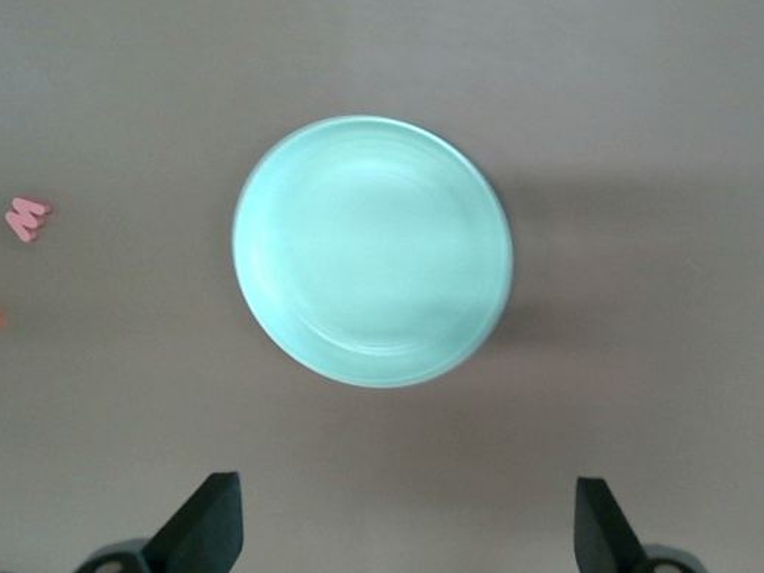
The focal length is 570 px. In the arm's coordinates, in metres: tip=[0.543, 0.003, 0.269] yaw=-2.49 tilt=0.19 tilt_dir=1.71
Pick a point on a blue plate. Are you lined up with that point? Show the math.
Blue plate: at (374, 246)
Spot straight below the gripper: (466, 264)
Error right in the image: about -0.068 m
Error up in the image: about 0.012 m
Image right, in the arm's axes = (cos(yaw), sin(yaw)) = (cos(-2.49), sin(-2.49)) = (-0.795, -0.606)
Image up, in the arm's axes = (-sin(yaw), cos(yaw)) = (0.606, -0.795)
Move = error right * image right + error up * image up = -0.068 * (-0.795, -0.606) + 0.012 * (0.606, -0.795) = (0.061, 0.032) m
Target = tip + move = (0.543, 0.003) + (0.061, 0.032) = (0.604, 0.035) m
Distance to move = sqrt(0.061^2 + 0.032^2) = 0.069 m
Lined up (within 0.02 m)? 0.069 >= 0.02, so no
